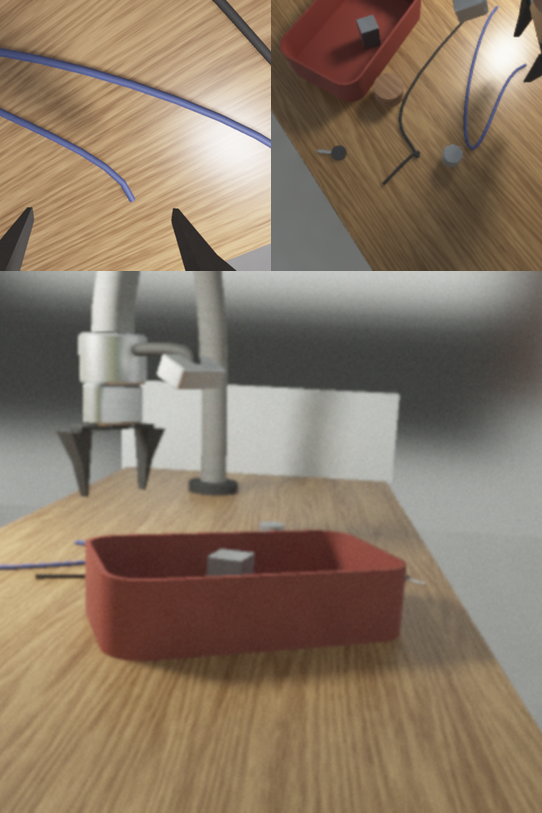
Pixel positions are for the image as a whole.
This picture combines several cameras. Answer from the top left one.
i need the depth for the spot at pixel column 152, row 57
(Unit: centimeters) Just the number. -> 19.5
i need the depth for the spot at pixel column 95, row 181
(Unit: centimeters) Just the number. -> 23.3
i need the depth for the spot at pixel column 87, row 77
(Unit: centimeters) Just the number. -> 19.4
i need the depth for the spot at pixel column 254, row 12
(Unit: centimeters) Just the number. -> 19.2
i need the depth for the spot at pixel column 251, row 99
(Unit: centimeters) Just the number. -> 21.7
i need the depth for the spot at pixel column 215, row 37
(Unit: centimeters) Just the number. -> 19.5
